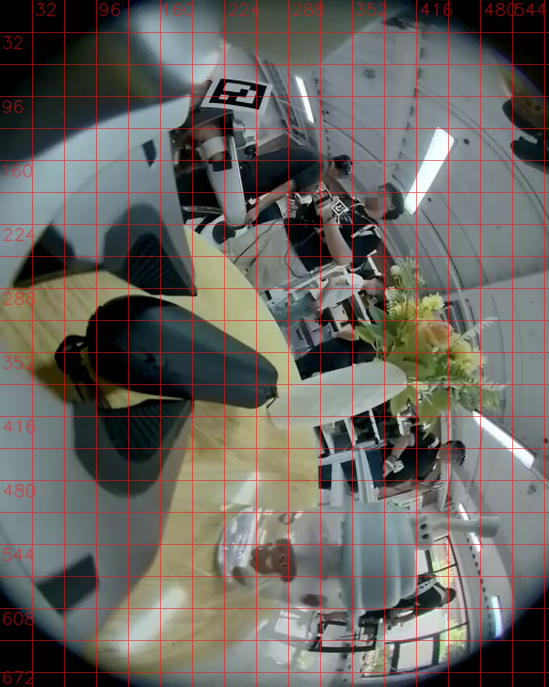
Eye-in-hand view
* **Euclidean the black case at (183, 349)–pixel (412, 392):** 11.8 inches
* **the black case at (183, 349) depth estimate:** 2.9 inches
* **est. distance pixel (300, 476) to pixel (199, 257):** 17.6 inches
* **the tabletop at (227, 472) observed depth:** 5.5 inches
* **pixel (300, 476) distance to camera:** 10.3 inches
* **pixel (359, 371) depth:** 8.0 inches
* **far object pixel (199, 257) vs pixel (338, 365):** Pixel (338, 365)
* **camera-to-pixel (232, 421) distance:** 7.1 inches
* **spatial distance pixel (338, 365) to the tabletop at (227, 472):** 62.1 inches
